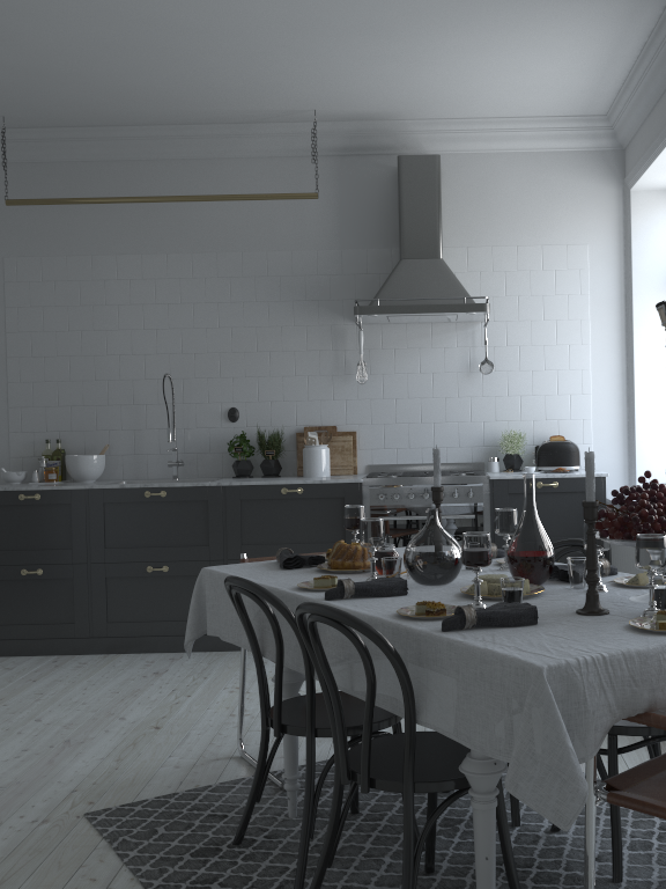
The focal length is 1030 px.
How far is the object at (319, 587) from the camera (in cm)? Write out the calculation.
Endpoints: (297, 587), (338, 583)
True size ≈ 13.3 cm
Size in the image = √((338 - 297)² + (587 - 583)²) = 41 px
Distance from the camera = focal length · true size / size in the image = 1030 · 13.3 / 41 = 334.1 cm
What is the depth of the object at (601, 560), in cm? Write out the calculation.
Endpoints: (597, 530), (598, 589)
True size ≈ 17.9 cm
Size in the image = √((598 - 597)² + (589 - 530)²) = 59 px
Distance from the camera = focal length · true size / size in the image = 1030 · 17.9 / 59 = 312.5 cm
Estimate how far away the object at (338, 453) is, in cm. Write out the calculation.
Endpoints: (295, 451), (357, 451)
True size ≈ 41.2 cm
Size in the image = 357 - 295 = 62 px
Distance from the camera = focal length · true size / size in the image = 1030 · 41.2 / 62 = 684.5 cm
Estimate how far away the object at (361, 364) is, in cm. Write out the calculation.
Endpoints: (361, 325), (356, 381)
True size ≈ 37.4 cm
Size in the image = √((361 - 356)² + (381 - 325)²) = 56 px
Distance from the camera = focal length · true size / size in the image = 1030 · 37.4 / 56 = 687.9 cm
